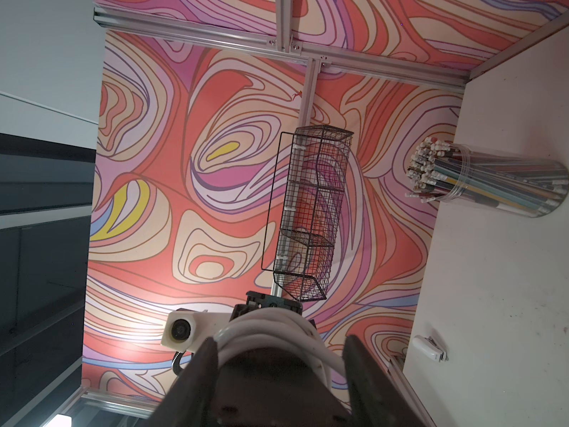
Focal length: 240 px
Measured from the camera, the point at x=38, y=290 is 2263 mm away.
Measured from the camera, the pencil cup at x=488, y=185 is 346 mm away.
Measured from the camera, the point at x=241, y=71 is 637 mm away.
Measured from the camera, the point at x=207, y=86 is 641 mm away.
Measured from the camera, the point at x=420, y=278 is 683 mm away.
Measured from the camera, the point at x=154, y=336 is 709 mm away.
